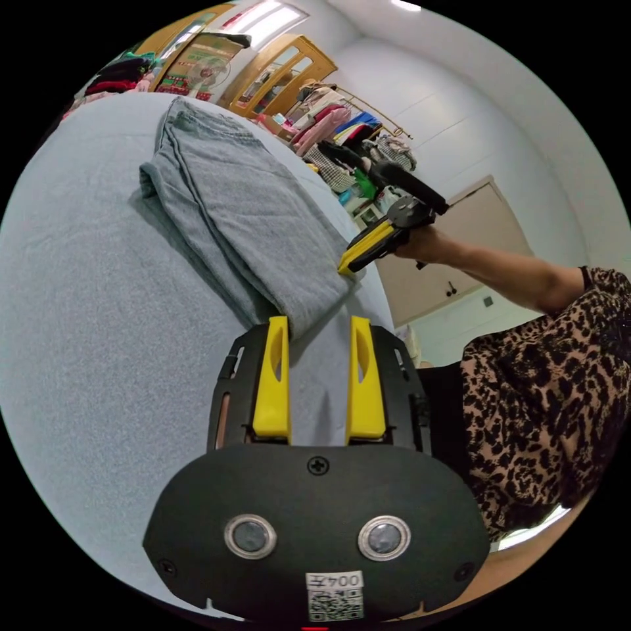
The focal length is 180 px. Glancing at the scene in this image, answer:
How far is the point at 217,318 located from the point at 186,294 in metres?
0.033

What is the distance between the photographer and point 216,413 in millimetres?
65

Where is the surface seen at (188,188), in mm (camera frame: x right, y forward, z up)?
(-149, 149, 153)

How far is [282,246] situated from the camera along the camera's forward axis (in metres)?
0.228

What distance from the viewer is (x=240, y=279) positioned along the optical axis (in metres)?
0.162

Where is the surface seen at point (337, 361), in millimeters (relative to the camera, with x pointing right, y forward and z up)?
(24, 228, -49)

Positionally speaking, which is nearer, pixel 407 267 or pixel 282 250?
pixel 282 250

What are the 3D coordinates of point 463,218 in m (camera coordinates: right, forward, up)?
(1.494, 1.386, 1.061)

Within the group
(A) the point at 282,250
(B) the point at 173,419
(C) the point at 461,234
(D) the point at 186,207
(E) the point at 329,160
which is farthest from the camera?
(C) the point at 461,234

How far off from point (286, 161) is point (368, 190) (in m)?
1.317

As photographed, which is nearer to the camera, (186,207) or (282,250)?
(186,207)

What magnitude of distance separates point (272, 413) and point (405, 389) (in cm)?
5.8

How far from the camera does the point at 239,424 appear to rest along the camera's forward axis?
61mm

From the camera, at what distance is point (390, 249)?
261 millimetres

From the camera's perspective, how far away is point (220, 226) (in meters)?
0.154

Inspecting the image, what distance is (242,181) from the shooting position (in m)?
0.219

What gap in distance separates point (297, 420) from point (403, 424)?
11.7 centimetres

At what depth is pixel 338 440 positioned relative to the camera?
0.178 m

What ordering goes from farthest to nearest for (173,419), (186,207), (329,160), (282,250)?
1. (329,160)
2. (282,250)
3. (186,207)
4. (173,419)

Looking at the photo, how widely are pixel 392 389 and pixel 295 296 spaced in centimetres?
14.0

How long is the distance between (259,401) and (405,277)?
2.138 metres

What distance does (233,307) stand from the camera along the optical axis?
6.06 inches

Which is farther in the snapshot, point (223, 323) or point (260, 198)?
point (260, 198)
